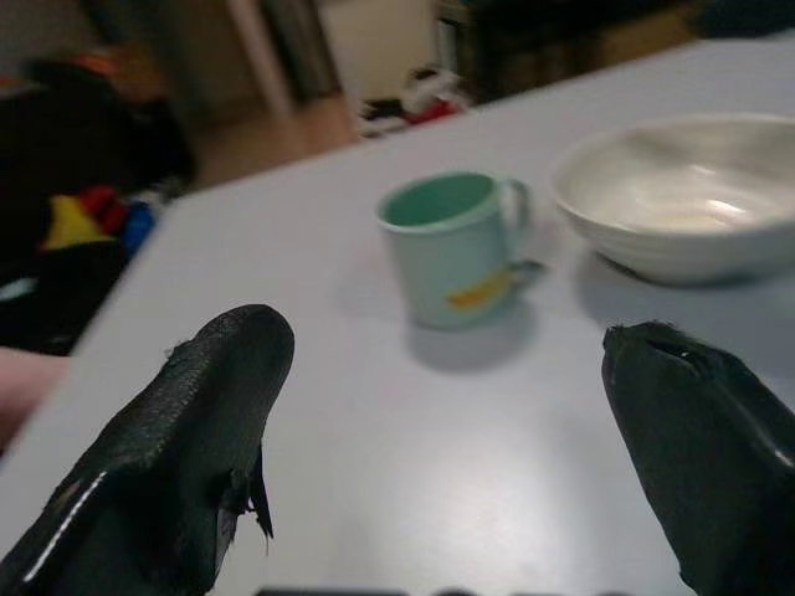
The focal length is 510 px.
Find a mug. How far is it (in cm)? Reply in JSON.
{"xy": [451, 236], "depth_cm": 29.1}
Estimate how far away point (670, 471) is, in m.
0.078
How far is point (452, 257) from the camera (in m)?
0.299
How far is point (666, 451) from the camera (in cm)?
7.9
